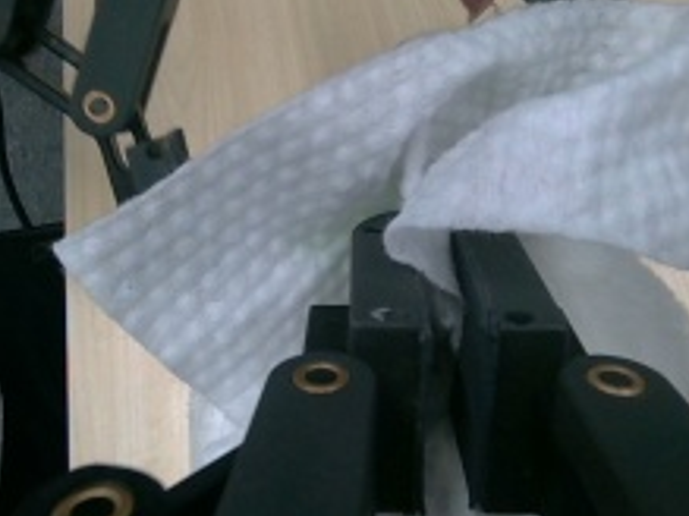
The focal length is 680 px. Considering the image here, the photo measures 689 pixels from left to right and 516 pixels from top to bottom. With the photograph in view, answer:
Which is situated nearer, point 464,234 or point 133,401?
point 464,234

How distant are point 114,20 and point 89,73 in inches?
0.41

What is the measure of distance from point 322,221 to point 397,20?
0.335 m

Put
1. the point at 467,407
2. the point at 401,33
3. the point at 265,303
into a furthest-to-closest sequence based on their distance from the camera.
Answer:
the point at 401,33, the point at 265,303, the point at 467,407

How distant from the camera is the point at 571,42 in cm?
10.3

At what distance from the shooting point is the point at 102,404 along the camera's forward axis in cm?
32.1

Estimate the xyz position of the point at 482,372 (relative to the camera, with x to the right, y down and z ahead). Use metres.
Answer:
(0.016, 0.013, 0.080)

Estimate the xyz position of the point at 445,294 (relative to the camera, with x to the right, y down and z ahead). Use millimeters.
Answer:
(14, 5, 94)

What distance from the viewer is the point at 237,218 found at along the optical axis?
0.337ft

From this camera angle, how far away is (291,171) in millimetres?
101

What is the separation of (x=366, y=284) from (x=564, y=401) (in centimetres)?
2.8

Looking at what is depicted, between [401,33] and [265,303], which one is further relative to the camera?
[401,33]

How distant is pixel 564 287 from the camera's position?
9.7cm

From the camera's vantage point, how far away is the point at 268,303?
0.112m

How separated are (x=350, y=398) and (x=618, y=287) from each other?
0.172ft

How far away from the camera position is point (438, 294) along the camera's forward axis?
0.094m

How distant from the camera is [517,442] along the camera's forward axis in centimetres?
7.8

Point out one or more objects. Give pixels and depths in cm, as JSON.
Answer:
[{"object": "white wipe", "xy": [511, 136], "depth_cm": 9.7}]
